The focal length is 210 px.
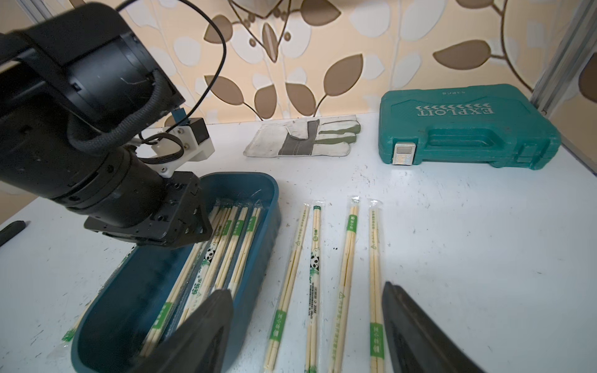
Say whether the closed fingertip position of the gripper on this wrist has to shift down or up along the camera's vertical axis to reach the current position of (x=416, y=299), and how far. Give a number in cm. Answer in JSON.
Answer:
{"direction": "down", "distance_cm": 6.9}

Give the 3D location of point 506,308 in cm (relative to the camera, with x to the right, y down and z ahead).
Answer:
(20.6, 11.9, 21.1)

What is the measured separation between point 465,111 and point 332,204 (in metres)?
0.278

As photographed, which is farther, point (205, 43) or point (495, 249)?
point (205, 43)

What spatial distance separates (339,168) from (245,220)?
0.193m

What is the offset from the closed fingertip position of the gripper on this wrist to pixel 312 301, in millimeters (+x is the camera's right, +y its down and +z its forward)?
(11, 78, 150)

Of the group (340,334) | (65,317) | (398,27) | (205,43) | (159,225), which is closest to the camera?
(159,225)

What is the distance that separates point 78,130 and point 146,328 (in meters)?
0.233

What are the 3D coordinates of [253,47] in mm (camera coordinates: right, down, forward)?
(-119, -305, 504)

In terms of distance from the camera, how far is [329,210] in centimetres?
33.6

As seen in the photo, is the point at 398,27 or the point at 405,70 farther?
the point at 405,70

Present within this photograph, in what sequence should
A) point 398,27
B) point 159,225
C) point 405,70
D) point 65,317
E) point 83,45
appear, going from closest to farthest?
point 83,45 → point 159,225 → point 65,317 → point 398,27 → point 405,70

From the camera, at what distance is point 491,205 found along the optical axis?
29.4 cm

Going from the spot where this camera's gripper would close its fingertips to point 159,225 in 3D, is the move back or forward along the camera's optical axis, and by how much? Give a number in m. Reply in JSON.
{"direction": "forward", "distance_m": 0.101}

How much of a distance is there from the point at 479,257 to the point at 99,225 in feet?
1.344

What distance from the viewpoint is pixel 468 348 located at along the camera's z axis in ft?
0.644

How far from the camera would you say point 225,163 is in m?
0.488

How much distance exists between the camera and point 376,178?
36.8 cm

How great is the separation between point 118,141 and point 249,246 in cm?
20.4

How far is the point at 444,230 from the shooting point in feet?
0.918

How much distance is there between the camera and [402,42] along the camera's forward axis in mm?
443

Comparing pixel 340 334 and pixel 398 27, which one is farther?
pixel 398 27

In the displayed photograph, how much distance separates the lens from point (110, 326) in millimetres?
233

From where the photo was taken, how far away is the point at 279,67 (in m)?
0.520

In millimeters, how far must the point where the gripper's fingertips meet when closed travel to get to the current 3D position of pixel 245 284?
143

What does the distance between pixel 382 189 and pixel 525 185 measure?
7.79 inches

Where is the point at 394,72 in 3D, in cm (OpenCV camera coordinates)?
(21.1, -23.6, 48.0)
